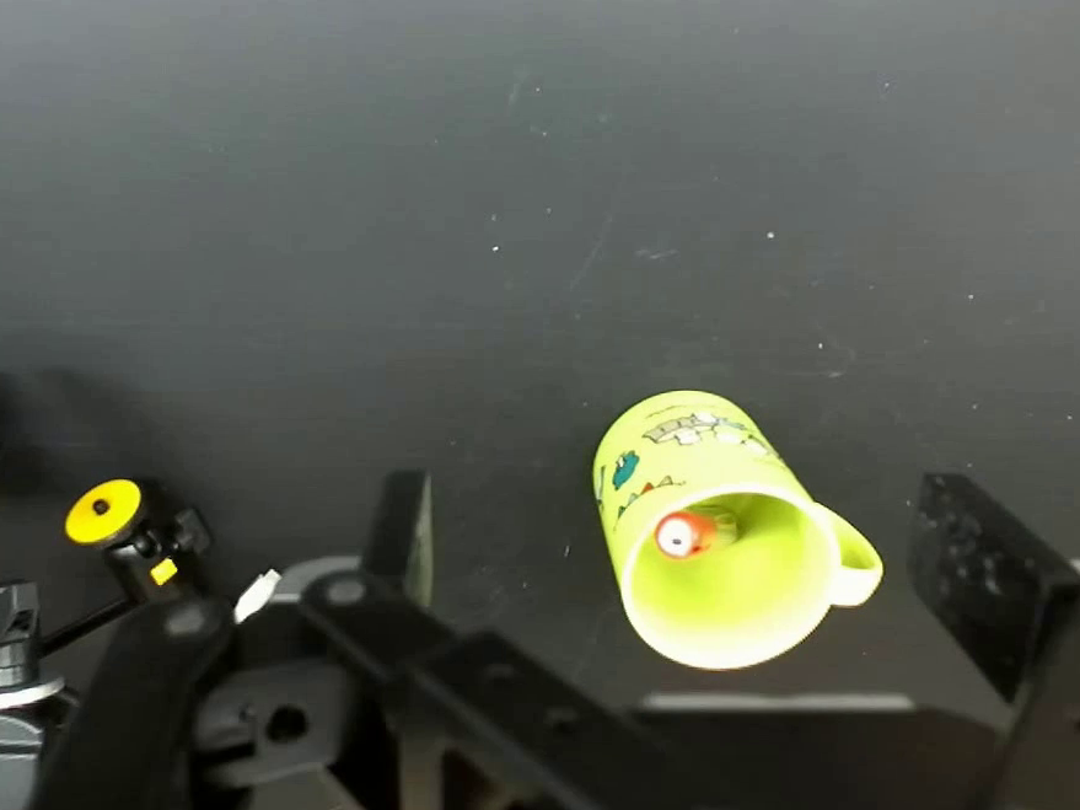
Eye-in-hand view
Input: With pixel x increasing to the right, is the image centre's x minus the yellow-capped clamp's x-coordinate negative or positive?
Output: positive
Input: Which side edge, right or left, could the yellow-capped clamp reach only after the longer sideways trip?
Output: right
